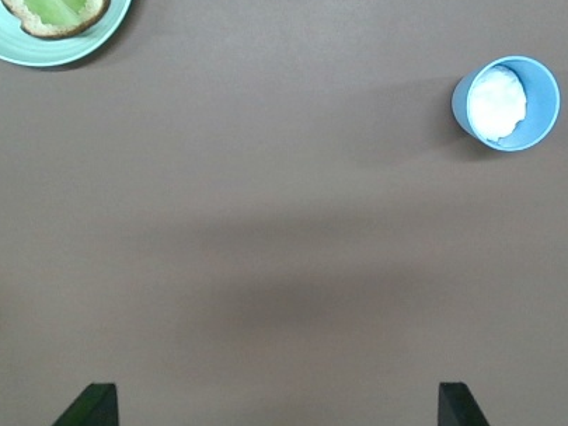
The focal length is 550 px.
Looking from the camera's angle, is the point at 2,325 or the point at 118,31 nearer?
the point at 118,31

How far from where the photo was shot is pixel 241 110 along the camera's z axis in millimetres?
559

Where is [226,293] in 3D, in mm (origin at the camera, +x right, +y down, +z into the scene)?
(-62, 88, 604)

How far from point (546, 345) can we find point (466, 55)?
1.095ft

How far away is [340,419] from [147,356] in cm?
23.0

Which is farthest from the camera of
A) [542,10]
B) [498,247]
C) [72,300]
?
[72,300]

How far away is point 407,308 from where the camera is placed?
0.60 meters

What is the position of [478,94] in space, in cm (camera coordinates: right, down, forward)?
(19.5, -11.8, 52.7)

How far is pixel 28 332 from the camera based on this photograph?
0.63 metres

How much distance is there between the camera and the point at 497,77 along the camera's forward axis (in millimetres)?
519

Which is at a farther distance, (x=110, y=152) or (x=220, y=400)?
(x=220, y=400)

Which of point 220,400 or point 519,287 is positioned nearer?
point 519,287

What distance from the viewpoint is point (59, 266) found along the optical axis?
608 millimetres

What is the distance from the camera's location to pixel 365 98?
550mm

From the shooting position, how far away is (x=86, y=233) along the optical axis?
598mm

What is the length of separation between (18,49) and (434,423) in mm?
602

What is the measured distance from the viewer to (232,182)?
0.58 meters

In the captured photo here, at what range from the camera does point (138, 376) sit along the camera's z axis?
0.63m

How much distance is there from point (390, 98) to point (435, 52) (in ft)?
0.21

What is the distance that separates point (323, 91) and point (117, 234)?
0.27 metres

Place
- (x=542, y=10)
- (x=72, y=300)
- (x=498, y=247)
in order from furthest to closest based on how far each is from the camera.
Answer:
(x=72, y=300) > (x=498, y=247) > (x=542, y=10)

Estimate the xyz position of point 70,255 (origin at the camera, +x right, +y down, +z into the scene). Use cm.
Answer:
(-23.0, 4.6, 60.4)

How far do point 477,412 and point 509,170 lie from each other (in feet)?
1.57
